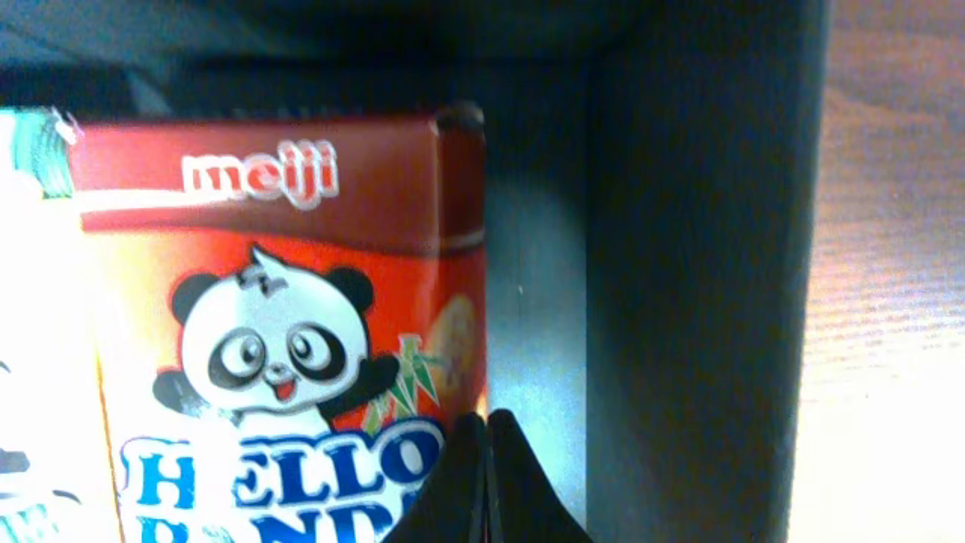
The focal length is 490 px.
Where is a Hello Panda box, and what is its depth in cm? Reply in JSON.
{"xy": [282, 234], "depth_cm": 7.9}
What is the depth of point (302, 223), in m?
0.08
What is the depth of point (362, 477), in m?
0.09
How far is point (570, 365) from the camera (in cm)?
14.0
